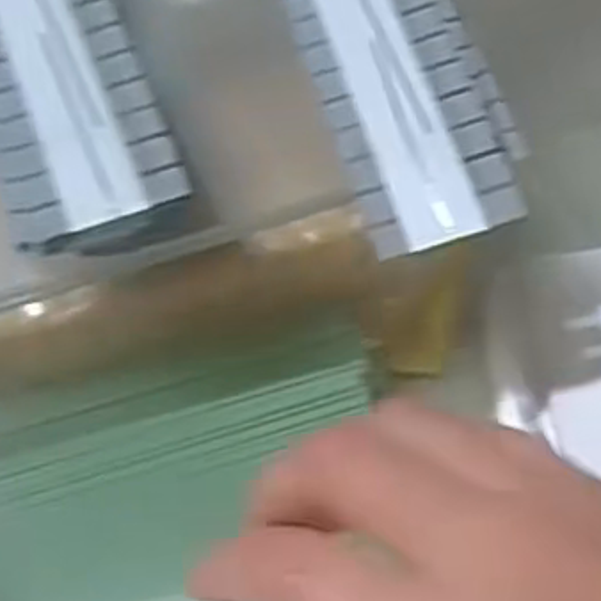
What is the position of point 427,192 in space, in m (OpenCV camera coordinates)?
(0.032, -0.027, 0.280)

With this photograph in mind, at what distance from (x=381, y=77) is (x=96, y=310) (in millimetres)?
103

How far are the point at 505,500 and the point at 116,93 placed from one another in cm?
15.0

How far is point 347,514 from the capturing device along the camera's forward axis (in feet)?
0.771

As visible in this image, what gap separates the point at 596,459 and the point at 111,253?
0.505 feet

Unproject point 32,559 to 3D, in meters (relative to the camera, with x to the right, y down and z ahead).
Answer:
(-0.080, 0.077, 0.320)

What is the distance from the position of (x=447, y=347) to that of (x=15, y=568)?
0.163 metres

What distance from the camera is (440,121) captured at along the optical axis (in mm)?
290

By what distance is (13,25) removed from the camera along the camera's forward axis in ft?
0.997

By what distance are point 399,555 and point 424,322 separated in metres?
0.164

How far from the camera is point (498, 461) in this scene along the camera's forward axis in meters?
0.237

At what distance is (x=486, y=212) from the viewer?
0.277 metres

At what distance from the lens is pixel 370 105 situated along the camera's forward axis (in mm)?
295

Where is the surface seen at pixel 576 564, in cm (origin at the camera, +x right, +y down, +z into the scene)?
(5.6, 5.3, 21.7)

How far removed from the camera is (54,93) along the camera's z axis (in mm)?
293

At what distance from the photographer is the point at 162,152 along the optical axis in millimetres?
284

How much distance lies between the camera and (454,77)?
11.68 inches

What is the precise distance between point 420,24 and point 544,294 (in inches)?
3.73
